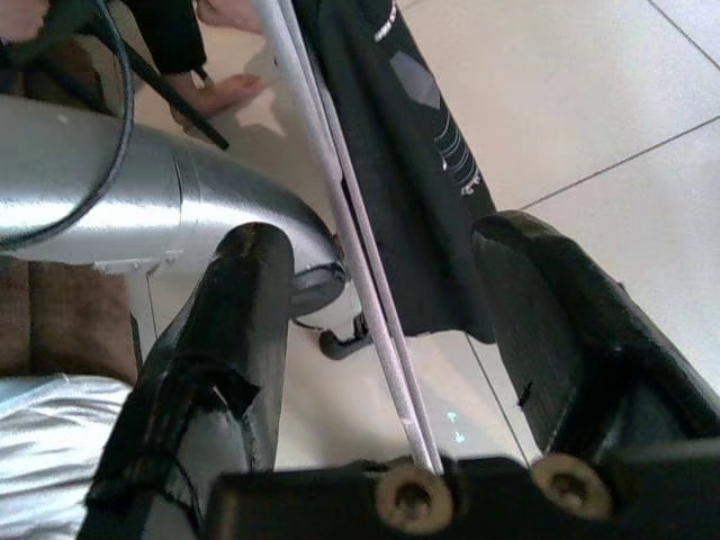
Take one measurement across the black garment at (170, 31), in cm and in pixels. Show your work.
Actual size ≈ 10.4 cm
Edges: (144, 39), (197, 24)
Size in pixels = sqrt((197 - 144)^2 + (39 - 24)^2) = 55 px
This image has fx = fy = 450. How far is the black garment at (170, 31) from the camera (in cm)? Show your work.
Depth = focal length * actual size / size in pixels = 450 * 10.4 / 55 = 85.1 cm
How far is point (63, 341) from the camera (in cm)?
72.3
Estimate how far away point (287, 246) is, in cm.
10.1
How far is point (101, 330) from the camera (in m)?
0.80
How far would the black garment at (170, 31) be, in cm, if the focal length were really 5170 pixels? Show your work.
Depth = focal length * actual size / size in pixels = 5170 * 10.4 / 55 = 977.6 cm
